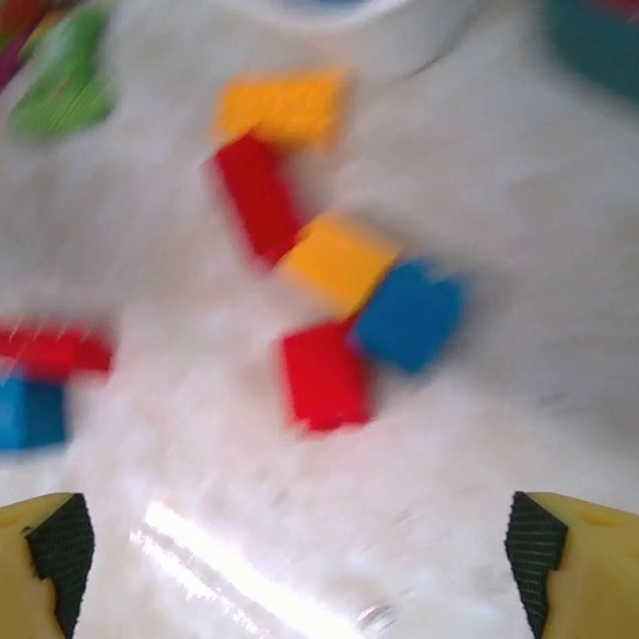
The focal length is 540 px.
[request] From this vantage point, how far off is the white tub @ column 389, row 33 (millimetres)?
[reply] 224 millimetres
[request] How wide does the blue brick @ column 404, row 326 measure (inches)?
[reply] 1.4 inches
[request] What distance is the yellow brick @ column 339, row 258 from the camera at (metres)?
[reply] 0.225 metres
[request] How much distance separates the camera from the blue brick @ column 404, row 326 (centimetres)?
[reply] 21.0 centimetres
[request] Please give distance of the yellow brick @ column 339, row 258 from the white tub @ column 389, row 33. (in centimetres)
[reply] 9.8 centimetres
